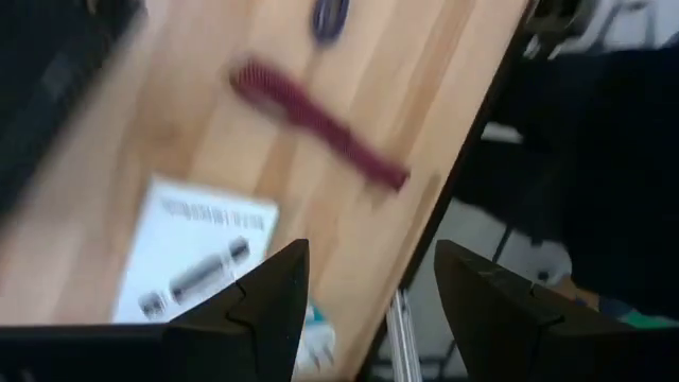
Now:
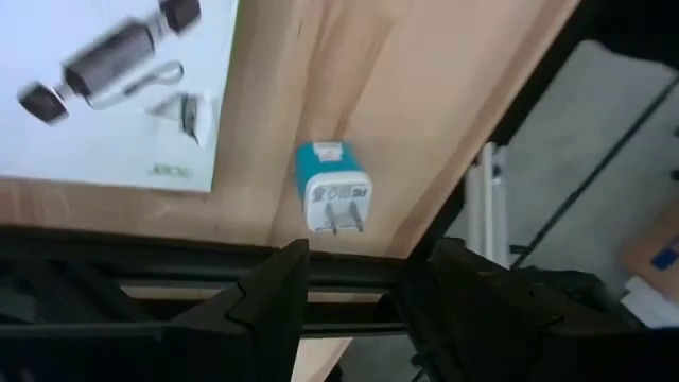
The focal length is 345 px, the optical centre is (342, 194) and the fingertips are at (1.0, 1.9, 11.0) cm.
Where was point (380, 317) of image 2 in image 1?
out of view
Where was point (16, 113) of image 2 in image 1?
[135, 311]
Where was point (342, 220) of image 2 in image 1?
[321, 358]
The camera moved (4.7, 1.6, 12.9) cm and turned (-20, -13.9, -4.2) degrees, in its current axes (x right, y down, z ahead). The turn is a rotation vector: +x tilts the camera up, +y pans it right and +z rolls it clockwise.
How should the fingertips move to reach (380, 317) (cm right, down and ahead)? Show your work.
Same point in image 1: out of view, so can't triangulate
Depth by eye ≈ 28.0 cm
Right of the camera = (x - centre x) * depth / focal length = (380 - 342) * 28.0 / 345 = 3.1 cm
Down from the camera = (y - centre y) * depth / focal length = (317 - 194) * 28.0 / 345 = 10.0 cm
Offset = (right, down, depth) - fingertips = (3.1, 10.0, 28.0) - (1.0, 1.9, 11.0) = (2.1, 8.1, 17.0) cm
Would closing now pinch that exact spot? no
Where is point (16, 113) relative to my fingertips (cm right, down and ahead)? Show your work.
Same point in image 1: (135, 311)
Lens distortion: small
Without the rotation = (135, 311) rotated by (20, 13.9, 4.2) degrees = (240, 170)
Shift in x = 240 - 16 = 224 px
Pixels from centre = 240 - 342 = -102 px
Depth = (focal length * move right - pixels from centre * move ahead) / shift = (345 * 4.7 - (-102) * 12.9) / 224 = (1621.5 - (-1315.8)) / 224 = 2937.3 / 224 = 13.1 cm
Right of the camera ≈ -12.6 cm
Down from the camera ≈ -3.1 cm
Offset = (right, down, depth) - fingertips = (-12.6, -3.1, 13.1) - (1.0, 1.9, 11.0) = (-13.6, -5.0, 2.1) cm
Would closing now pinch that exact spot? no
